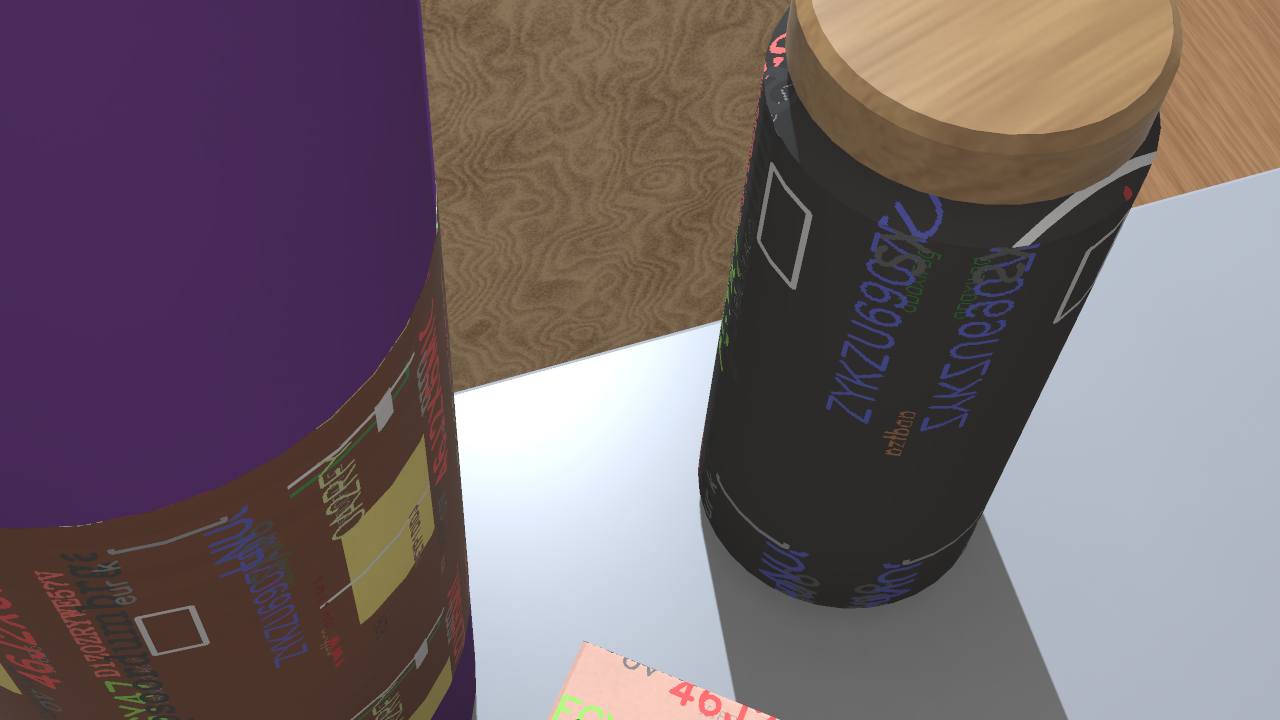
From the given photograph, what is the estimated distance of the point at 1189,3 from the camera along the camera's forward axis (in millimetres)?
1467

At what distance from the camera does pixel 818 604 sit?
0.343 meters

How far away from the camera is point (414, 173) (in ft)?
0.603

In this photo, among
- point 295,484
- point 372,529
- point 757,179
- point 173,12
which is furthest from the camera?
point 757,179

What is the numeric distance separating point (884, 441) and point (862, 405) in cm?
1.1

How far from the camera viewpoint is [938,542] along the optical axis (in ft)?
1.067

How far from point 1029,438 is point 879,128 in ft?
0.544

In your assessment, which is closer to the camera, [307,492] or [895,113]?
[307,492]

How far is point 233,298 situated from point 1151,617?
25.3 centimetres

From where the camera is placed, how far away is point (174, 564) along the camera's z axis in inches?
7.59

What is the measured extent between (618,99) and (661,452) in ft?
1.721

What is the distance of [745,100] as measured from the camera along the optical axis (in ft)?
2.975

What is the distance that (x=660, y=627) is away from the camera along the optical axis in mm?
345

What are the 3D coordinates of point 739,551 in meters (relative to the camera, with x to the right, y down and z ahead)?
(0.021, 0.041, 0.344)

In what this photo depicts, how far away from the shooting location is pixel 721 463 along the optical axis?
1.085 feet

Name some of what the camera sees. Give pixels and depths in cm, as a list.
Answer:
- jar [914, 270]: 24.5 cm

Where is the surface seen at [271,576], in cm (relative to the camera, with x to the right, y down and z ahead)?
(-4.7, 2.8, 20.6)

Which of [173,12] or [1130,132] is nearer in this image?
[173,12]
